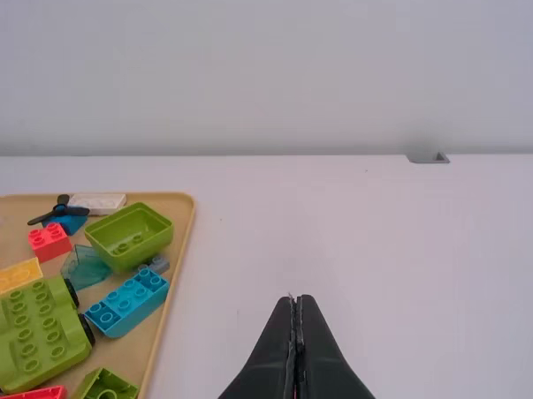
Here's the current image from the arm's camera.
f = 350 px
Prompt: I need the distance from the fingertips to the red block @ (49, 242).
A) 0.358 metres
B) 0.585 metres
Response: A

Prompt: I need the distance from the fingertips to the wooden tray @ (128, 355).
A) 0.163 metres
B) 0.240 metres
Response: B

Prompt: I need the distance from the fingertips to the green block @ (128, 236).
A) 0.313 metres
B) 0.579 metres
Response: A

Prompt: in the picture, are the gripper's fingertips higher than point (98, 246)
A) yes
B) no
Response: B

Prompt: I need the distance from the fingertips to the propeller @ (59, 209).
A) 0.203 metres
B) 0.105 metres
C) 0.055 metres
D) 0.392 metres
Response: D

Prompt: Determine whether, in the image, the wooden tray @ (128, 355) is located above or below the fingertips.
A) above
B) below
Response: B

